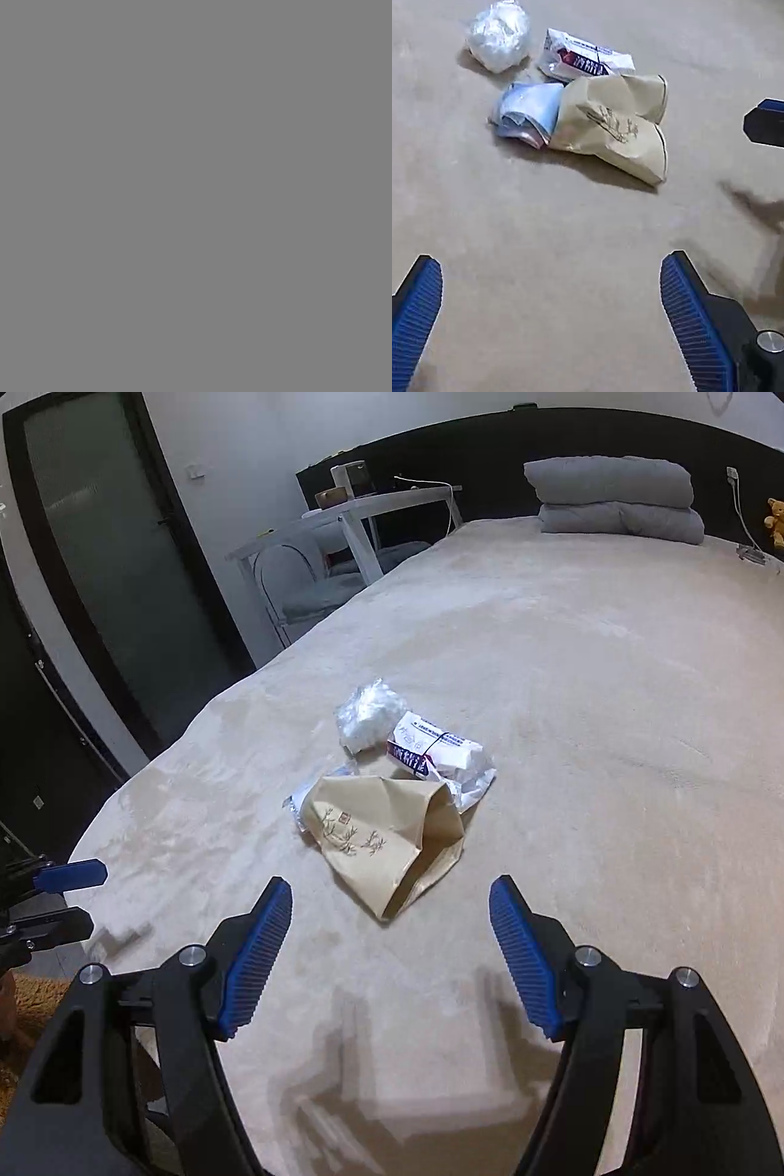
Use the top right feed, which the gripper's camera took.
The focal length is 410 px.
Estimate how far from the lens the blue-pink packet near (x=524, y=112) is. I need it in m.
0.251
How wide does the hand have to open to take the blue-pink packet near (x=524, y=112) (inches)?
1.6
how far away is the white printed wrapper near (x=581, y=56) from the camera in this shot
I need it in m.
0.305
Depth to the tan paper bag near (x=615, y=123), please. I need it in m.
0.264
